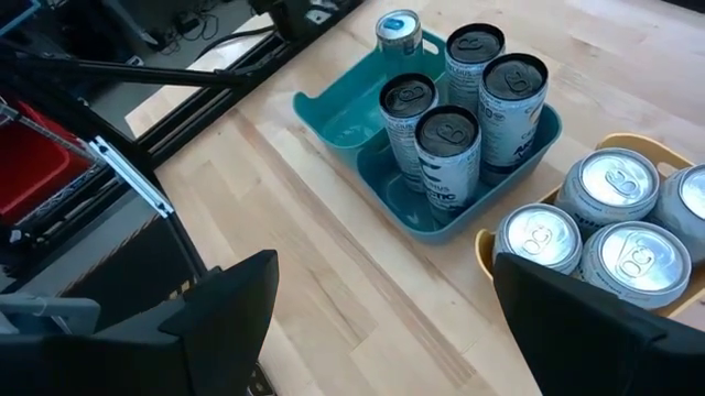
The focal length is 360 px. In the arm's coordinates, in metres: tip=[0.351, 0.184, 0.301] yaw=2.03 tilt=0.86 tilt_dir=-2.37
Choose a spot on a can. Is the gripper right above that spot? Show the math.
Can: pixel (448, 139)
Going straight down, the gripper lands at: (461, 337)
Offset right in the picture ≈ 0.018 m (measured parallel to the ground, though from here the point appears left of the landing spot)
Offset up in the picture ≈ 0.149 m
Picture right, in the arm's axes = (cos(yaw), sin(yaw)) = (cos(2.03), sin(2.03)) = (-0.443, 0.896)
Picture up, in the arm's axes = (-sin(yaw), cos(yaw)) = (-0.896, -0.443)
Move = offset right · picture right + offset up · picture up = 0.018 · (-0.443, 0.896) + 0.149 · (-0.896, -0.443) = (-0.141, -0.050) m
Target = tip + move = (0.351, 0.184) + (-0.141, -0.050) = (0.210, 0.134) m
Distance to move = √((-0.141)² + (-0.050)²) = 0.150 m
Lined up (within 0.02 m)? 0.150 ≥ 0.02, so no
